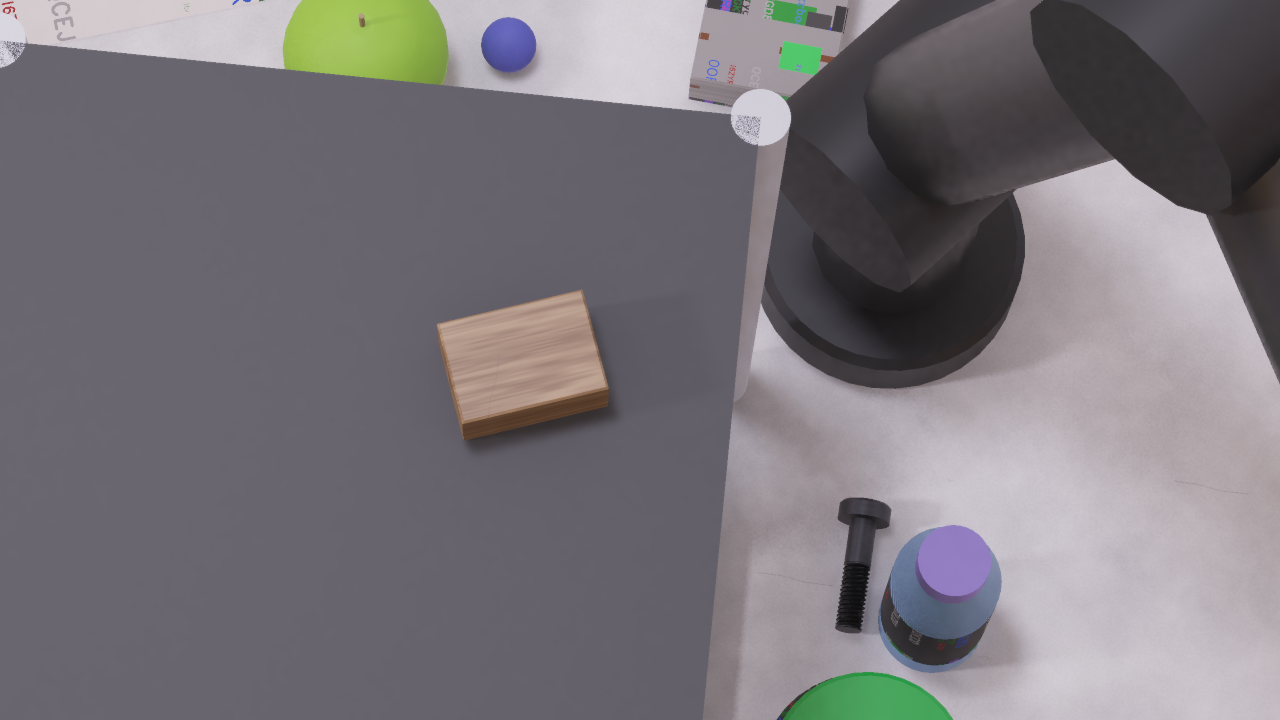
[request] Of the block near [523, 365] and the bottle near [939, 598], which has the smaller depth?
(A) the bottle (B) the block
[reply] B
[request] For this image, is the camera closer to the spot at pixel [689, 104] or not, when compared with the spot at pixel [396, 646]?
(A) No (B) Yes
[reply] A
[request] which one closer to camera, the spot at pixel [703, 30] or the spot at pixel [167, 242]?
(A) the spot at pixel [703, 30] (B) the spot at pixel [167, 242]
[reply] B
